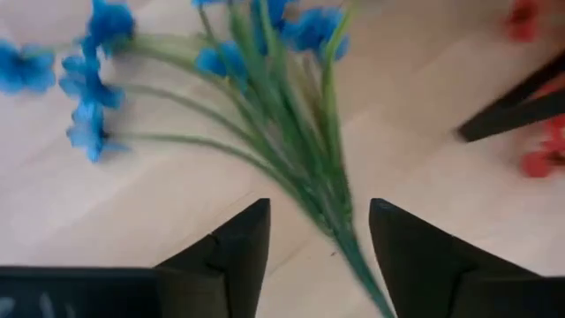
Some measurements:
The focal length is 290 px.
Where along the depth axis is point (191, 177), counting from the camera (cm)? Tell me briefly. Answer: That's 18cm.
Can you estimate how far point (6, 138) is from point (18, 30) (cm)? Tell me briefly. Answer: Somewhere around 7cm.
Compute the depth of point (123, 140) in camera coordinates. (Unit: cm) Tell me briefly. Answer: The depth is 18cm.
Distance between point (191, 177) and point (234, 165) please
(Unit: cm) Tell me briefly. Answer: Around 3cm, point to point.
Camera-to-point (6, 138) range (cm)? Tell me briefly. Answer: 17cm.
